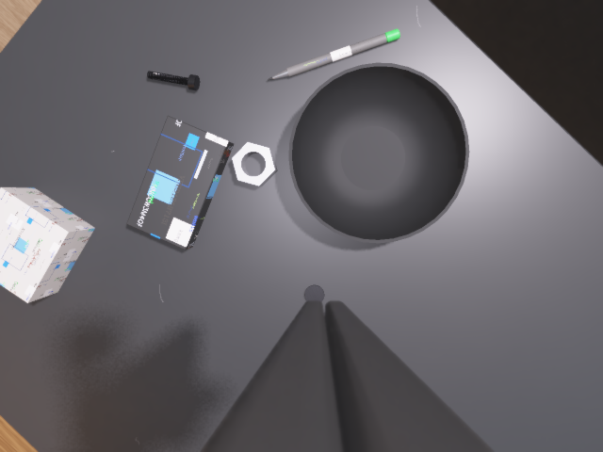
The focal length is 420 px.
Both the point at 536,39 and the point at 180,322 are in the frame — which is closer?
the point at 180,322

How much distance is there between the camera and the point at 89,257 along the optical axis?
1.509 ft

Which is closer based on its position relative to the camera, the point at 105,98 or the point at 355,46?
the point at 355,46

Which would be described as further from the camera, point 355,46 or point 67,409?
point 67,409

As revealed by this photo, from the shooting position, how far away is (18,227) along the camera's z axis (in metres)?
0.413

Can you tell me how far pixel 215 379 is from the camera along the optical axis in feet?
1.510

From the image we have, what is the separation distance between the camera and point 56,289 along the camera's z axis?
1.502 feet

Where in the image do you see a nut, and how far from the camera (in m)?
[243,157], 0.420 m

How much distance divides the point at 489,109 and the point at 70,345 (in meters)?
0.511

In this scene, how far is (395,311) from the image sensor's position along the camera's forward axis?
438mm

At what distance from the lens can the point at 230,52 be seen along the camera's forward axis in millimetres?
430

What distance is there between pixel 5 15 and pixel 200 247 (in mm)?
1194

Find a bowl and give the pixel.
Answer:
(379, 153)

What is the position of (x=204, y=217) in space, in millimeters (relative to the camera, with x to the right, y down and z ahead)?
(-102, -8, 446)

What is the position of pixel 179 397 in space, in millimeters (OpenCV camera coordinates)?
(-135, 190, 465)

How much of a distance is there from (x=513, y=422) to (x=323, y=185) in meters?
0.316

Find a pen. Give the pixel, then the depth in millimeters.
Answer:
[338, 55], 412 millimeters

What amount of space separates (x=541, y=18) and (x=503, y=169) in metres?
0.511

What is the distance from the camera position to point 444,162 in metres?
0.399

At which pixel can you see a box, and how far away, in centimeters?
[179,183], 41.9 centimeters

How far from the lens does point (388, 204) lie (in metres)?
0.421

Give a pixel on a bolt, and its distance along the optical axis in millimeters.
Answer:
[176, 79], 426 millimeters

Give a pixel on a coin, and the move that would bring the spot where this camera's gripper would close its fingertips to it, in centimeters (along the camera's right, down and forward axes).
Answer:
[314,293], offset (0.6, 4.2, 30.4)
